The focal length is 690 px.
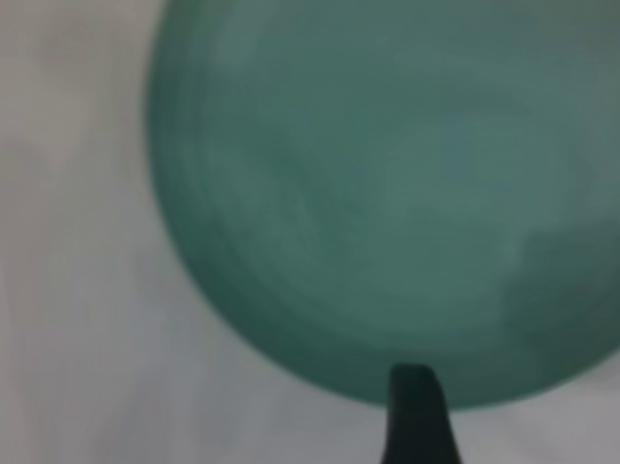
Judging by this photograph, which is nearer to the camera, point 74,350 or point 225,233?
point 225,233

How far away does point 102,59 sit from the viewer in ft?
0.98

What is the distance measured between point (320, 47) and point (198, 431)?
169 mm

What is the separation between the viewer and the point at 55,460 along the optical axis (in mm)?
332

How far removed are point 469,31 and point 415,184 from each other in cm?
5.4

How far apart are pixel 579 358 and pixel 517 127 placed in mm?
81

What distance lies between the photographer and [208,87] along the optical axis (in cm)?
27.5

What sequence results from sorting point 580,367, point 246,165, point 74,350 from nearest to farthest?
point 580,367
point 246,165
point 74,350

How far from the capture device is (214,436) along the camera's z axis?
0.30 m

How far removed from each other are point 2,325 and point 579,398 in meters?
0.26

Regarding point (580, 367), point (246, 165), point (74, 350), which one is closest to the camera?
point (580, 367)

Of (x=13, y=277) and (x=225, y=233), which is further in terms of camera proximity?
(x=13, y=277)

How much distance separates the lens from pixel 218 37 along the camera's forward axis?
272 mm

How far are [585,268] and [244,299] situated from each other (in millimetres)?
126

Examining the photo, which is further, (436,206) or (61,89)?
(61,89)

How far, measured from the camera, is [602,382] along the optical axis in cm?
23.7

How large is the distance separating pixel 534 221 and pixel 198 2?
0.497ft

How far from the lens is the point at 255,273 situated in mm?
276

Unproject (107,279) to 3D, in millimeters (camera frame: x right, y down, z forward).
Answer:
(-91, 22, 309)

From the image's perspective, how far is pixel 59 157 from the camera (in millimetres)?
311

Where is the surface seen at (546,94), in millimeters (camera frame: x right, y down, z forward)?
(77, -45, 231)

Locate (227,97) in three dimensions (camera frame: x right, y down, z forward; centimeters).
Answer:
(-3.2, -5.3, 27.3)

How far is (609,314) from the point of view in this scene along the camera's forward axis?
23.2 cm
